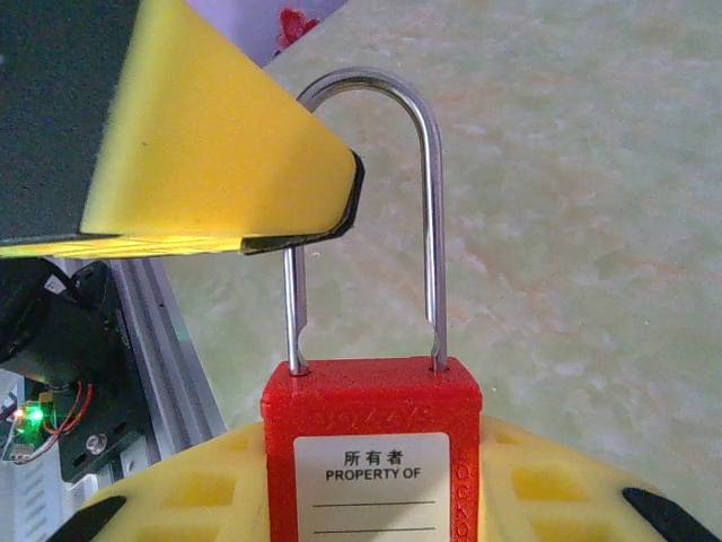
Find the depth of the red lock @ (372, 453). Report lengths in m. Answer: roughly 0.075 m
Can you estimate how far the red lock @ (372, 453) is from pixel (157, 360) in m? Answer: roughly 0.315 m
Looking at this photo, what's the depth of pixel (417, 267) in m? Answer: roughly 0.293 m
What depth would a depth sensor at the camera report for pixel (352, 38) in m? Answer: roughly 0.482 m
Work out how far pixel (280, 315) is from the camera's viewpoint. Report lengths in m. Answer: roughly 0.316 m
What's the distance from my viewpoint to pixel (489, 504) in m? Answer: roughly 0.064 m
What's the length of the vector from pixel (489, 504) to pixel (580, 332) in m? Answer: roughly 0.194 m
How far from the camera would you say pixel (580, 332) is in m? Answer: roughly 0.232 m
